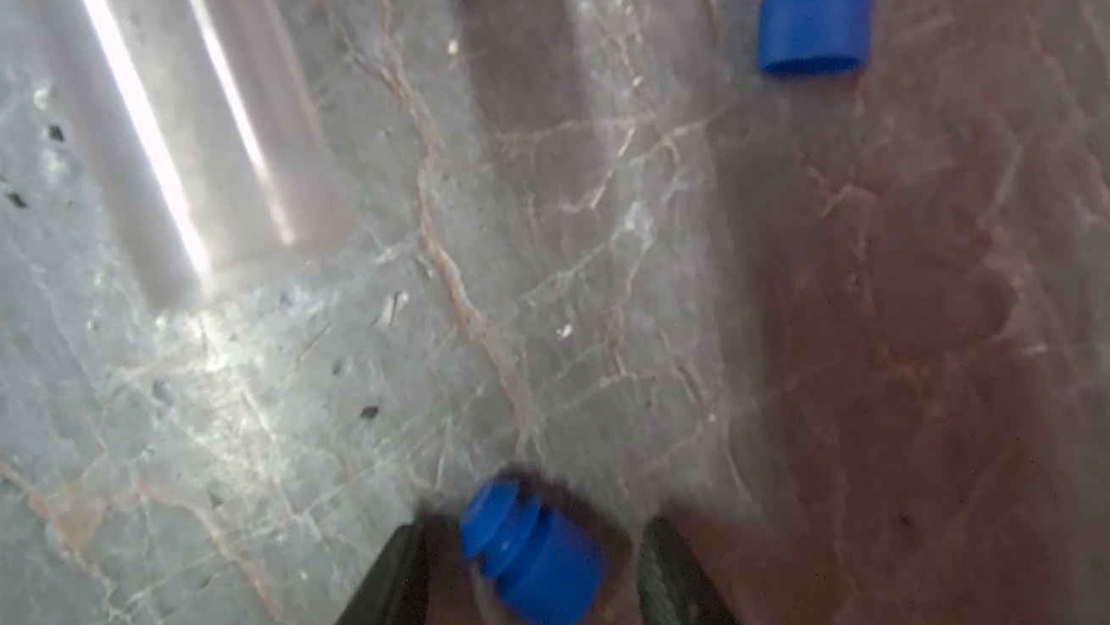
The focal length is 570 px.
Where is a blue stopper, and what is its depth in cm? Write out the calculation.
Pixel: (538, 555)
Endpoints: (469, 504), (589, 607)
Size in pixels = √((589 − 469)² + (607 − 504)²) = 158 px
Physical size ≈ 2.4 cm
Distance from the camera = focal length × physical size / size in pixels = 570 × 2.4 / 158 = 8.7 cm
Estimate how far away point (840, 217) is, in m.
0.099
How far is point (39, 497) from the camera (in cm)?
9.3
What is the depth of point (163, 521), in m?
0.095
